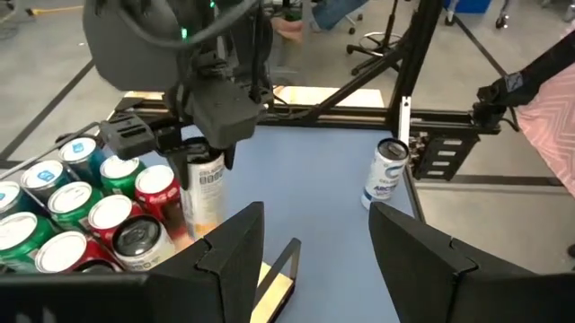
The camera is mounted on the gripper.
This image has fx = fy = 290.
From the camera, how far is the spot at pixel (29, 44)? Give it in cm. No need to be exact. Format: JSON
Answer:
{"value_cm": 255}
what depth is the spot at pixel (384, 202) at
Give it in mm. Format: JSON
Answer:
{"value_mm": 564}
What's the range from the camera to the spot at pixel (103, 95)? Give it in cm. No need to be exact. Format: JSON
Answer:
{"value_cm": 201}
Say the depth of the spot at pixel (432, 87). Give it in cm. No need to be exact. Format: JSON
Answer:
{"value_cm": 216}
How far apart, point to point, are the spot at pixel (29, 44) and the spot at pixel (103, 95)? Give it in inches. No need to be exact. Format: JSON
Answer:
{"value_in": 51}
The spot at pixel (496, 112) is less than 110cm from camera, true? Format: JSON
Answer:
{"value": true}
